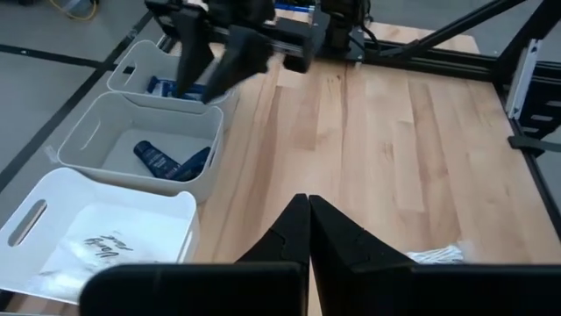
Tell me the distance from the camera to pixel (x=255, y=23). Roughly is fine. Use a full sentence.
=> From the viewpoint of this photo, pixel (x=255, y=23) is 28 cm away.
Which one is farther, camera-wise: pixel (x=294, y=58) or pixel (x=83, y=153)? Use a full sentence.
=> Checking pixel (x=294, y=58) against pixel (x=83, y=153), the farther from the camera turns out to be pixel (x=83, y=153).
Depth of pixel (x=46, y=262) from the viewer? Roughly is fine. Use a full sentence.
=> Pixel (x=46, y=262) is at a depth of 35 cm.
How far is pixel (x=152, y=32) from me, looking through this camera? Roughly is fine. Use a full sentence.
=> The depth of pixel (x=152, y=32) is 206 cm.
Depth of pixel (x=46, y=48) from the viewer? Roughly is fine. Use a full sentence.
=> In camera coordinates, pixel (x=46, y=48) has a depth of 188 cm.
